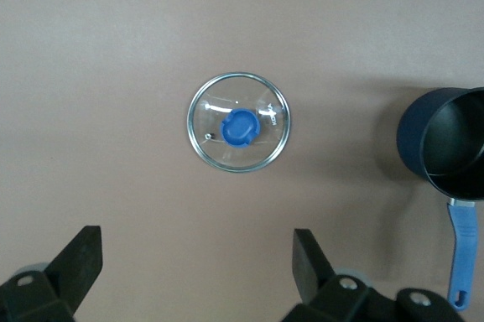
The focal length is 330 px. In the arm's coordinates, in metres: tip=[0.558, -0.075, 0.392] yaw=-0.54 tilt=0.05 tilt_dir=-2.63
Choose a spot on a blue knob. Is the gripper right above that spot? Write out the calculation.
Blue knob: pixel (241, 127)
Spot straight below the gripper: (217, 131)
Offset right in the picture ≈ 0.038 m
Offset up in the picture ≈ 0.015 m
Picture right, in the arm's axes = (cos(yaw), sin(yaw)) = (cos(-0.54), sin(-0.54)) = (0.858, -0.514)
Picture up, in the arm's axes = (-sin(yaw), cos(yaw)) = (0.514, 0.858)
Move = offset right * picture right + offset up * picture up = 0.038 * (0.858, -0.514) + 0.015 * (0.514, 0.858) = (0.040, -0.007) m
Goal = tip + move = (0.558, -0.075) + (0.040, -0.007) = (0.598, -0.082) m
Distance to move = sqrt(0.040^2 + (-0.007)^2) = 0.041 m
Lined up (within 0.02 m)? 0.041 >= 0.02, so no
